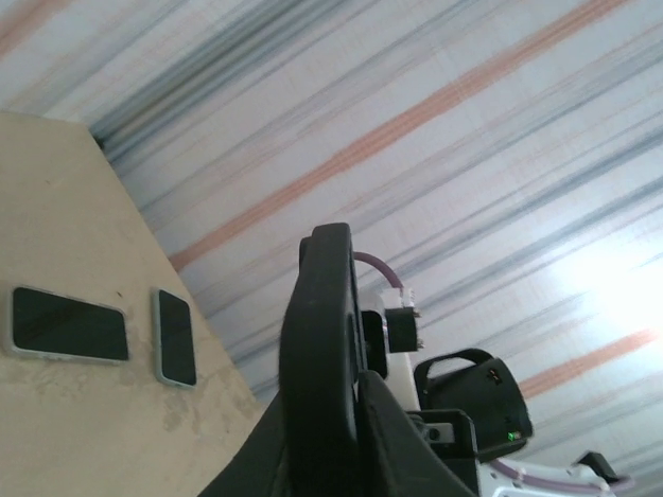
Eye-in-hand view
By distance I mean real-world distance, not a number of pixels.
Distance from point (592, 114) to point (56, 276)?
about 808mm
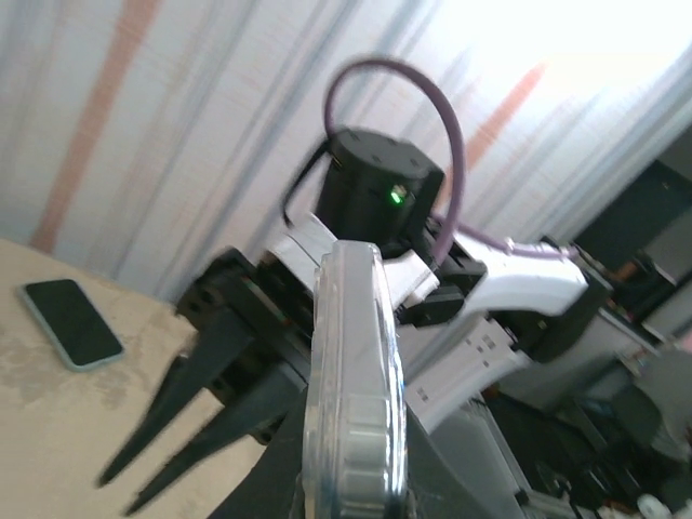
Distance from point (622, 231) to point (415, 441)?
about 1004mm
